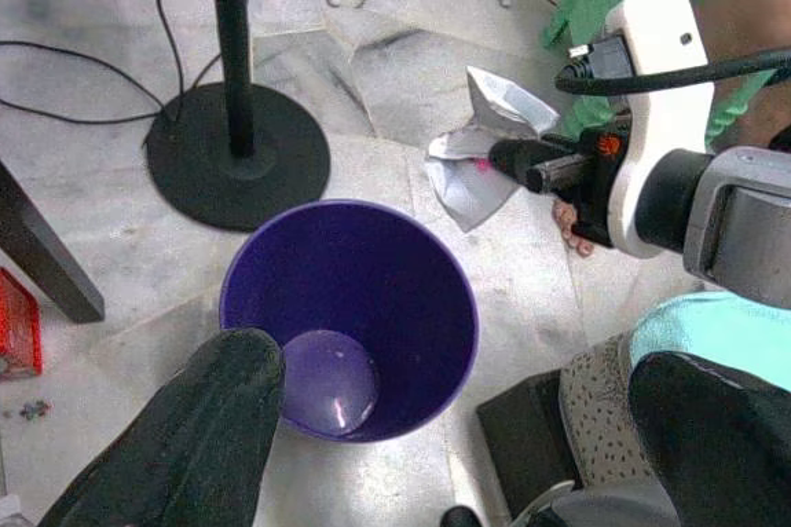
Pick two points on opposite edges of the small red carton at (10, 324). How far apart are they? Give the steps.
True size ≈ 13.1 cm
Opposite edges: (10, 274), (10, 377)
Size in the image = 377 − 274 = 103 px
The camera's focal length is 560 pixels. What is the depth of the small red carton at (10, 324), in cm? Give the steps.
Depth = focal length × true size / size in the image = 560 × 13.1 / 103 = 71.2 cm
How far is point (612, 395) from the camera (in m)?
0.64
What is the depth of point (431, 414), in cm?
58.2
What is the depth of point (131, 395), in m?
0.77
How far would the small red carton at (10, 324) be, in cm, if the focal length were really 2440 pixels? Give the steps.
Depth = focal length × true size / size in the image = 2440 × 13.1 / 103 = 310.3 cm
